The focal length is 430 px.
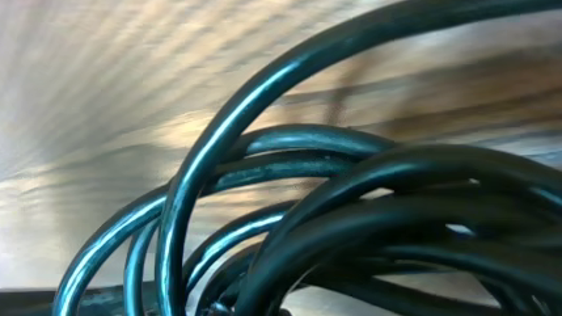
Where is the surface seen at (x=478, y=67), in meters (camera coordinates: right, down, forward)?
(0.041, -0.019, 0.090)

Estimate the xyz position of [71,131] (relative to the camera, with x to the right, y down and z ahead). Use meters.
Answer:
(-0.105, -0.013, 0.210)

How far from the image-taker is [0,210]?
1.160ft

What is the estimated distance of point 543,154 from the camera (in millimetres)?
90

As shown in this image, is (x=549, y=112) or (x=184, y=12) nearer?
(x=549, y=112)

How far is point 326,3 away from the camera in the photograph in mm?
104

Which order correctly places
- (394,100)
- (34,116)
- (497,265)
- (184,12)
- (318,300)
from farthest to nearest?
(34,116) > (318,300) > (184,12) > (394,100) > (497,265)

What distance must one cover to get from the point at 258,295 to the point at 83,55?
139 millimetres

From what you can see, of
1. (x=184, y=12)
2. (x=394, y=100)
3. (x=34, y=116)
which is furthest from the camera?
(x=34, y=116)

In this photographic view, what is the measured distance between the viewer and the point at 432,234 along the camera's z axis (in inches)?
3.32

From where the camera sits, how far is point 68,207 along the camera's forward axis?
255mm

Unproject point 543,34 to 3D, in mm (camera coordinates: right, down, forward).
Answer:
(49, -23, 81)

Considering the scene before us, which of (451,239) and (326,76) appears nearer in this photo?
(451,239)

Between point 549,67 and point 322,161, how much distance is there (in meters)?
0.048

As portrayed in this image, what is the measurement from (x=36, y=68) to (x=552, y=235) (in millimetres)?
219

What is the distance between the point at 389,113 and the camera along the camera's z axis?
106mm

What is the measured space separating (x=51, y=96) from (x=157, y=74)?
9.0 centimetres

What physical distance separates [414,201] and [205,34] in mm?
82

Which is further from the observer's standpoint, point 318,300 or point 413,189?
point 318,300

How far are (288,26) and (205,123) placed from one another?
5.1 cm

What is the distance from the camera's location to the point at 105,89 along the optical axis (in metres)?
0.176

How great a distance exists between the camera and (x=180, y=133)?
0.158m

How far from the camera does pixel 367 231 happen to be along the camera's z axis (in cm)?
8.3
